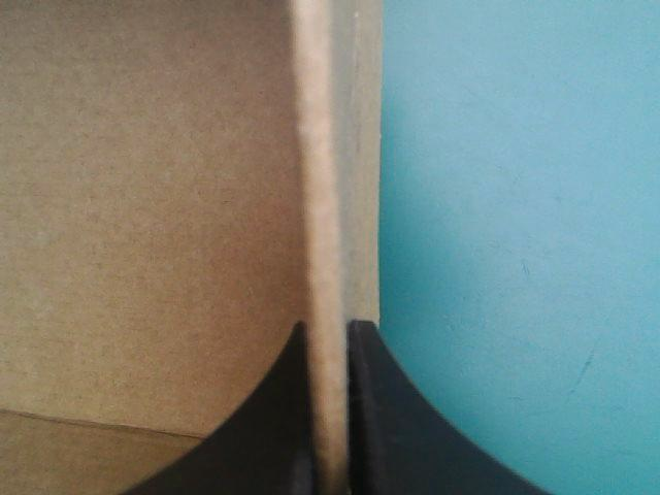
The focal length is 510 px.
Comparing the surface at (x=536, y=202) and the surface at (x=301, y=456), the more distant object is the surface at (x=536, y=202).
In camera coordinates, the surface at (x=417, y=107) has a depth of 26.1 cm.
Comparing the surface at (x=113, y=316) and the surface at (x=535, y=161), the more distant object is the surface at (x=535, y=161).
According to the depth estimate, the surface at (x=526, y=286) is 25.4 cm from the camera.
